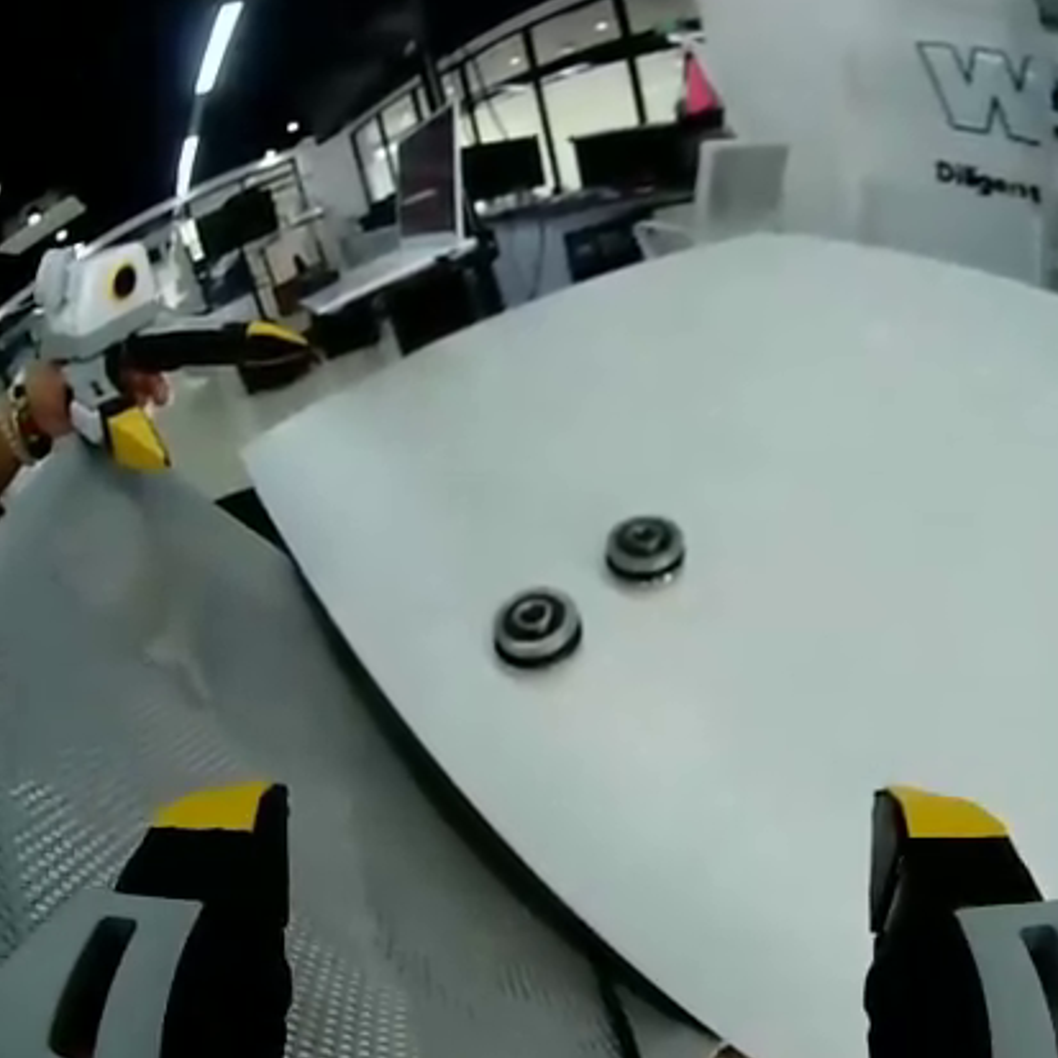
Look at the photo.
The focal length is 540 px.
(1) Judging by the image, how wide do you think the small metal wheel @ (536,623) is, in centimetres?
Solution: about 4.2 cm
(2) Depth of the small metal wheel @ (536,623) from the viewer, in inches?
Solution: about 9.9 in
